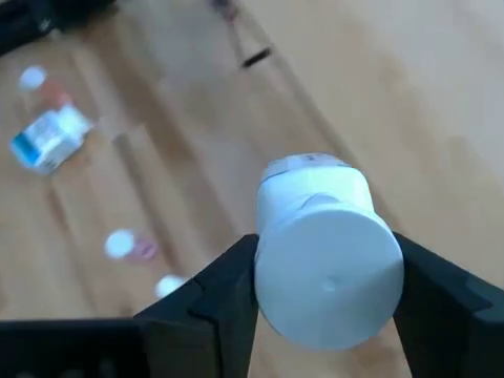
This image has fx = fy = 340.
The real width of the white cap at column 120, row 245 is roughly 3 centimeters.
